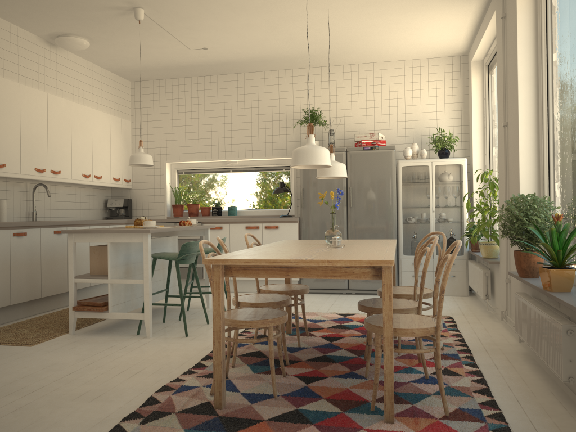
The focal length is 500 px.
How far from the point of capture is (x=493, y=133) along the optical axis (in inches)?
219

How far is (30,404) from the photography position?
2.58m

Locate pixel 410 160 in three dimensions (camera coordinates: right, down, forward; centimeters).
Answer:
(143, -61, 584)

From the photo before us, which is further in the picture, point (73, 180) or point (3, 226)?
point (73, 180)

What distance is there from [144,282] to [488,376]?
2.57 m

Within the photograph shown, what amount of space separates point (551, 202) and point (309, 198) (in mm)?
3173

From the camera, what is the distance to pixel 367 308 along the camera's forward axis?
2910 millimetres

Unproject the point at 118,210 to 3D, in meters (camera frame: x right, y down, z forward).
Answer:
(-2.33, -0.02, 6.89)

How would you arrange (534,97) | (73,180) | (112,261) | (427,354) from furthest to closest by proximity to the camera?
1. (73,180)
2. (112,261)
3. (534,97)
4. (427,354)

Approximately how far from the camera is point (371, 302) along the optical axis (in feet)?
10.1

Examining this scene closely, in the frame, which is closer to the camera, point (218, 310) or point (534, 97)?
point (218, 310)

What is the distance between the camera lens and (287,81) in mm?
6630

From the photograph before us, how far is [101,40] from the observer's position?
17.9 ft

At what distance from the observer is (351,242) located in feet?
11.7

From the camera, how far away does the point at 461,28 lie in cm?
526

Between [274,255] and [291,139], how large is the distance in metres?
4.28

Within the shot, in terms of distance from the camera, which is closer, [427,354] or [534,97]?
[427,354]

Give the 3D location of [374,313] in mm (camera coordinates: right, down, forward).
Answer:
(498, 581, 2877)

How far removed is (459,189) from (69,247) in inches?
163

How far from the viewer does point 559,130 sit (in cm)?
325

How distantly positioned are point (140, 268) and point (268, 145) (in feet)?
9.18

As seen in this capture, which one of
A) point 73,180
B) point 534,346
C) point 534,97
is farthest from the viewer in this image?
point 73,180

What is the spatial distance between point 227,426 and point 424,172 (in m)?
4.26
